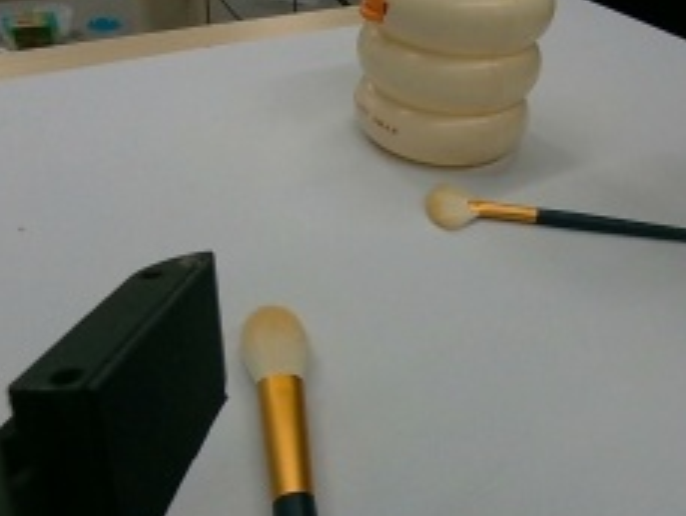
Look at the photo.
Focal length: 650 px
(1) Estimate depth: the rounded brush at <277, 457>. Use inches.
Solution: 8.1 in.
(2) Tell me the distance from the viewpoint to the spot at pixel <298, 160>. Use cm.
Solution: 36.4 cm.
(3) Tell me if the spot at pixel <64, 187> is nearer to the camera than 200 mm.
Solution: Nope.
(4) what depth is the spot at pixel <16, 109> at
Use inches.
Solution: 15.5 in.
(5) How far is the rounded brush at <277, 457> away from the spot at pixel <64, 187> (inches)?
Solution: 7.7 in.
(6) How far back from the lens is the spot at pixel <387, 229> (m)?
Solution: 0.318 m.
